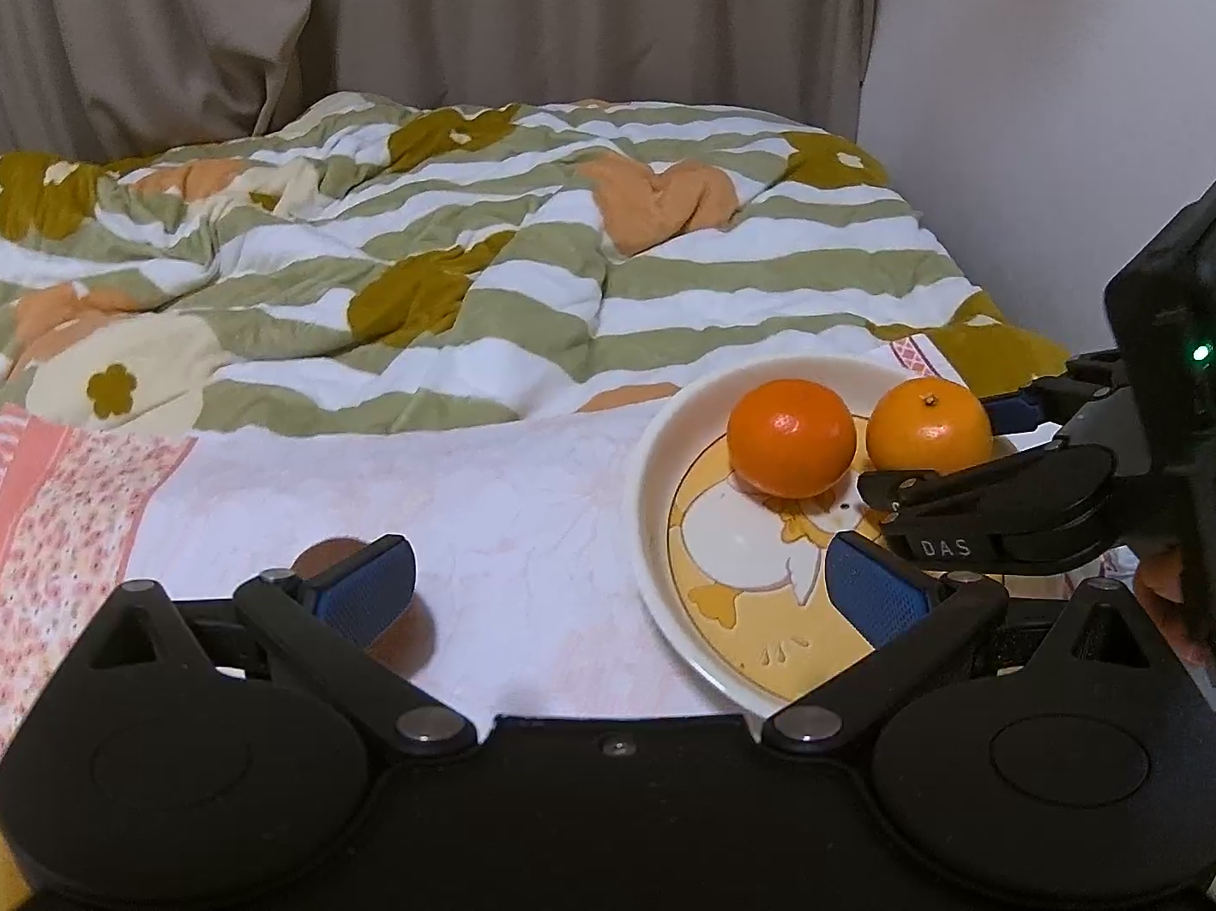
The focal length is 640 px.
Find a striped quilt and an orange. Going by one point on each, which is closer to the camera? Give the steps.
Striped quilt: pixel (378, 266), depth ≈ 72.5 cm
Orange: pixel (792, 437), depth ≈ 26.8 cm
Depths: 26.8 < 72.5
Answer: orange
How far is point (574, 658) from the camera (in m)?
0.24
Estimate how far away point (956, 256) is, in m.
0.98
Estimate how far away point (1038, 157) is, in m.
0.73
